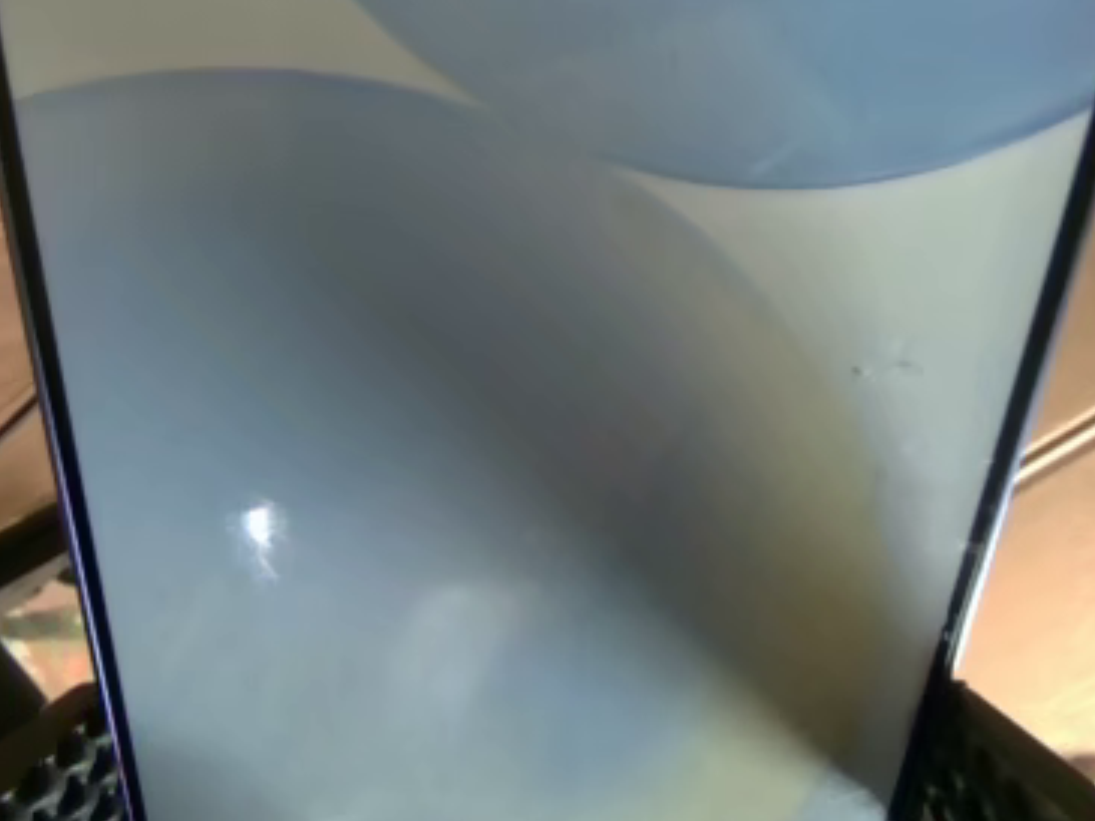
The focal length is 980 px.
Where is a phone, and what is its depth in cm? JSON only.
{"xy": [555, 166], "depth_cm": 6.7}
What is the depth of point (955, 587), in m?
0.081
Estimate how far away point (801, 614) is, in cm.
8.3
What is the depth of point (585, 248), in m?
0.070
